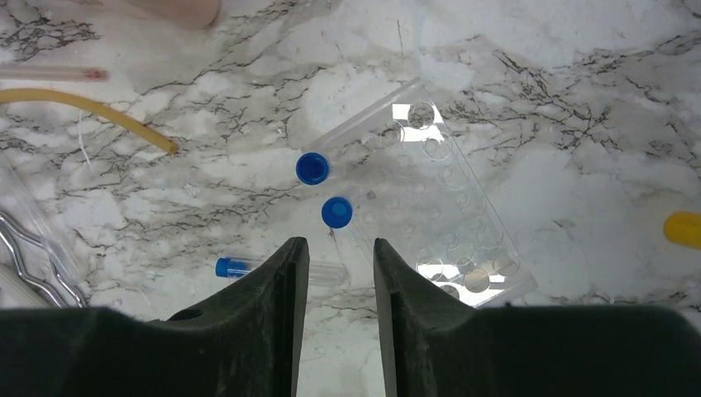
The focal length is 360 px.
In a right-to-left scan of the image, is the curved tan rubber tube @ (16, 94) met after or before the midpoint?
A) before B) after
B

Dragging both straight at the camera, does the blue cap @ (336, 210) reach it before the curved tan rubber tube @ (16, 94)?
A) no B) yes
B

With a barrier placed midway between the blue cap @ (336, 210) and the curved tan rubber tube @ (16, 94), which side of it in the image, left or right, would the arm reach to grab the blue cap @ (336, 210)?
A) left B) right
B

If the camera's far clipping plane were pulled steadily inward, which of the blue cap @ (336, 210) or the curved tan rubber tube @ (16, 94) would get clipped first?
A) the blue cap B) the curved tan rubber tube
B

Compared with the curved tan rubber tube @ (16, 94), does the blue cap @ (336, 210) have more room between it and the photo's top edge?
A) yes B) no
A

